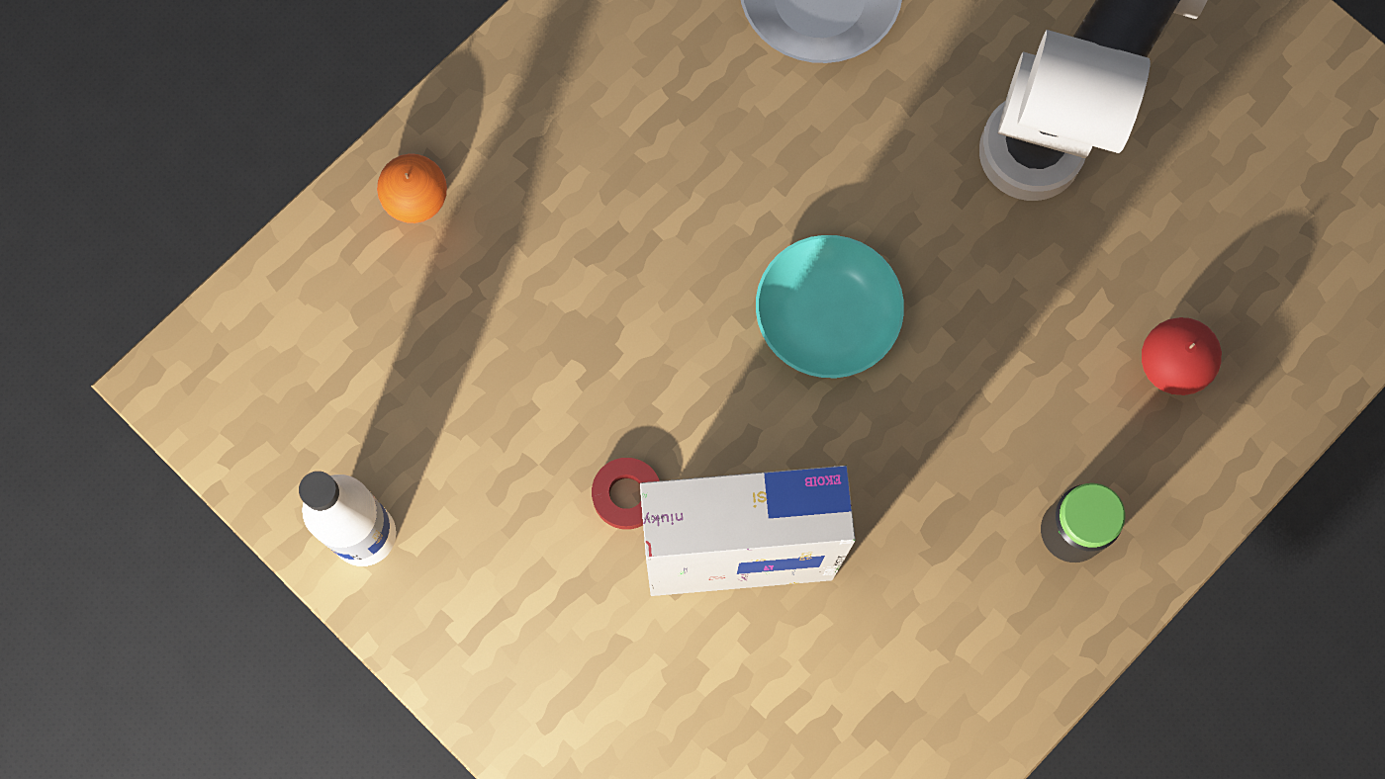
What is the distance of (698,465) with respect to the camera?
5.829ft

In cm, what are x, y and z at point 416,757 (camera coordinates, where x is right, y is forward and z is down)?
(-34.4, 237.2, 46.0)

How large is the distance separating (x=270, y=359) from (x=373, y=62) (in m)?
0.892

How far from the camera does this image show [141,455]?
2.459 meters

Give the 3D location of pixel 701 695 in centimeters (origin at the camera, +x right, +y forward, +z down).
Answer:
(0.9, 172.7, 27.8)

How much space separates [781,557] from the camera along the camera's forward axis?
1572 millimetres

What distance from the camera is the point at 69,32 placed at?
102.12 inches

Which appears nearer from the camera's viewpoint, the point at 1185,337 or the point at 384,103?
the point at 1185,337

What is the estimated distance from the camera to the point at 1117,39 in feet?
4.876

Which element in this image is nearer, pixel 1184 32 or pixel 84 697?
pixel 1184 32

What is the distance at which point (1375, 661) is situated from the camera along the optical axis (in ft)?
7.893

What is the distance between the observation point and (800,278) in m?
1.813

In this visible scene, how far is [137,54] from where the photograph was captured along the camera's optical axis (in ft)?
8.487

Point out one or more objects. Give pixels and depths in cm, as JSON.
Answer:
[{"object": "bowl", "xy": [829, 306], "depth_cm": 180.9}, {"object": "bottle", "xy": [346, 518], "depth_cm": 159.3}]

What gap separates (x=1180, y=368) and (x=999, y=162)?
26.0cm

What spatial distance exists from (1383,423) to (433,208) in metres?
1.351

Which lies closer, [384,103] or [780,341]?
[780,341]

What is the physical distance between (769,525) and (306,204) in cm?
60.9
